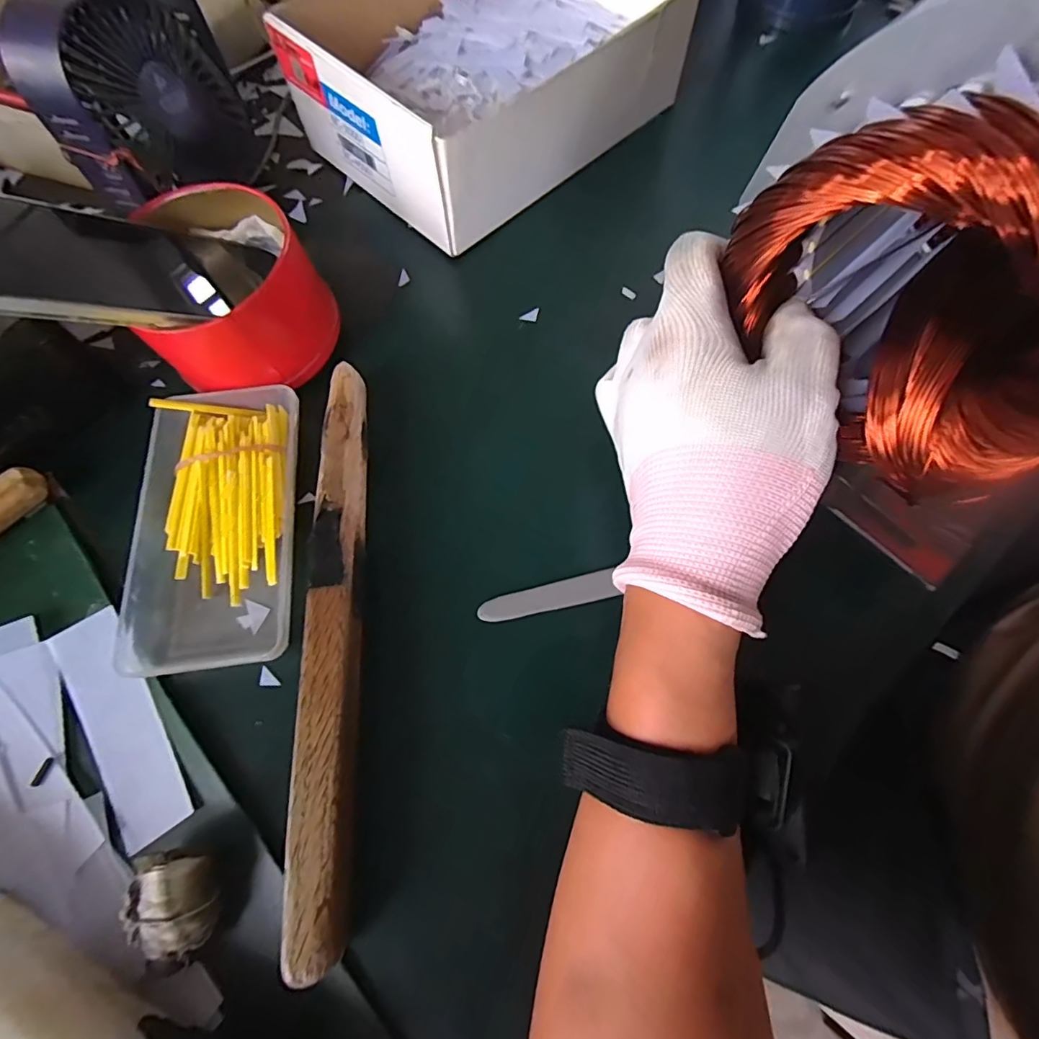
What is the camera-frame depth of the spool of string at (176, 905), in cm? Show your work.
Edges: (170, 851), (170, 973)
Real size across the view: about 4.9 cm
Size in the image = 973 - 851 = 122 px
Focal length: about 510 px
Depth = focal length * real size / size in the image = 510 * 4.9 / 122 = 20.5 cm
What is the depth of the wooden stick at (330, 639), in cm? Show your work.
Edges: (342, 363), (310, 986)
Real size across the view: about 30.2 cm
Size in the image = sqrt((342 - 310)^2 + (986 - 363)^2) = 624 px
Depth = focal length * real size / size in the image = 510 * 30.2 / 624 = 24.7 cm
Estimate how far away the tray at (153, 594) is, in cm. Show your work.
Edges: (214, 391), (201, 670)
Real size across the view: about 14.6 cm
Size in the image = sqrt((214 - 201)^2 + (670 - 391)^2) = 279 px
Depth = focal length * real size / size in the image = 510 * 14.6 / 279 = 26.7 cm
